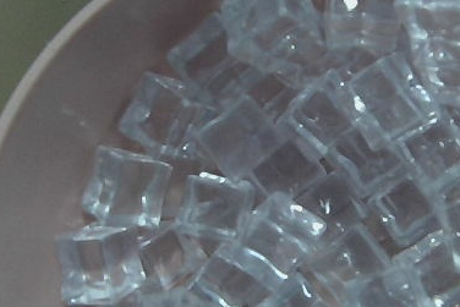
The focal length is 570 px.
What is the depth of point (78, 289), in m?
0.188
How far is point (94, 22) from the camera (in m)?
0.159
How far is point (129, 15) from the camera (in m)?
0.166
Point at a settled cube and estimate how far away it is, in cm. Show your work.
Location: (97, 255)
Edges: (95, 224), (106, 304)
Size in the image = √((106 - 95)² + (304 - 224)²) = 81 px
Real size ≈ 2.7 cm
Depth = focal length · real size / size in the image = 570 · 2.7 / 81 = 19.0 cm
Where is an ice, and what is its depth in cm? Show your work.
Location: (360, 17)
Edges: (327, 5), (394, 10)
Size in the image = √((394 - 327)² + (10 - 5)²) = 67 px
Real size ≈ 2.1 cm
Depth = focal length · real size / size in the image = 570 · 2.1 / 67 = 17.9 cm
